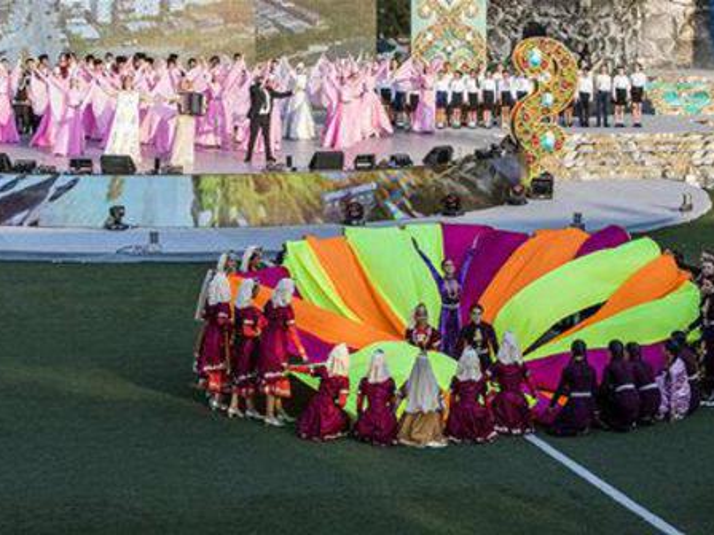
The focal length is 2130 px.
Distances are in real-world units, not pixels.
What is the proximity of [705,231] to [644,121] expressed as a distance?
16520 mm

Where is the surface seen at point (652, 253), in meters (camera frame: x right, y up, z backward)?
(3.71, 0.17, -26.87)

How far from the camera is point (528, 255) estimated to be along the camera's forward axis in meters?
27.7

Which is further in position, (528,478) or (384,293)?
(384,293)

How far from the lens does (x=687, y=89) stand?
2412 inches

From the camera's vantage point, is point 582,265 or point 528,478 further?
point 582,265

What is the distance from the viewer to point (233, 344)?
23.8 meters

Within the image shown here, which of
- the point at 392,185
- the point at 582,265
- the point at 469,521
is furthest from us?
the point at 392,185

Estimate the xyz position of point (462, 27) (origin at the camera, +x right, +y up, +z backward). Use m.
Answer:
(3.16, 7.15, -63.68)

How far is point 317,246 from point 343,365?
5.17 metres

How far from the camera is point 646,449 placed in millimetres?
21918

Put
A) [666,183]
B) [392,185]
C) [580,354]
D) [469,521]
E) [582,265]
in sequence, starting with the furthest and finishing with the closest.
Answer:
[666,183]
[392,185]
[582,265]
[580,354]
[469,521]

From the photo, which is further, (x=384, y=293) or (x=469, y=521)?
(x=384, y=293)

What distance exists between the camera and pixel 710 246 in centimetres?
3753

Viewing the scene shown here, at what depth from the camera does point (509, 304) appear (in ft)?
85.9

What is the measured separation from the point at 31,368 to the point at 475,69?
3715cm

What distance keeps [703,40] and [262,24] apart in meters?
15.6

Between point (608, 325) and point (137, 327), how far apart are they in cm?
712

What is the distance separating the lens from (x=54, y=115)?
4524cm

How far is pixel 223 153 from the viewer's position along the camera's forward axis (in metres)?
44.5

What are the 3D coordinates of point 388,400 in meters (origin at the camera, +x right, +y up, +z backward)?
(0.32, -1.37, -21.92)

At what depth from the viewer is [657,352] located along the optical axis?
2376cm

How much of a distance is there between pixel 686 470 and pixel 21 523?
656 centimetres
